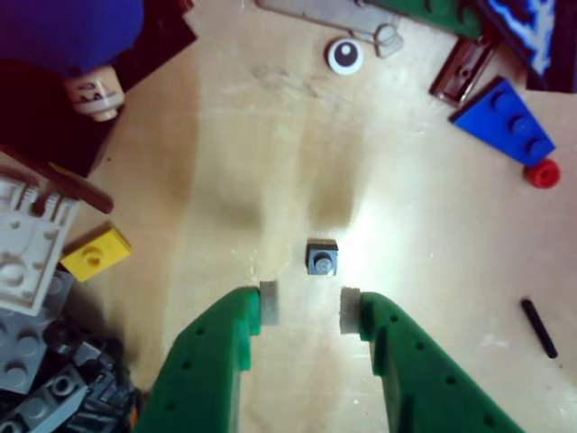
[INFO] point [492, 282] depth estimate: 13.4 centimeters
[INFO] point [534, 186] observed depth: 11.6 centimeters
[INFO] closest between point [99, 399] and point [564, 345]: point [99, 399]
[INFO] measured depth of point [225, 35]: 9.4 centimeters
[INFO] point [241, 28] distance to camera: 9.3 centimeters
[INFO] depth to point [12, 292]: 10.2 centimeters
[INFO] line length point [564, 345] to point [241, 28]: 20.1 centimeters
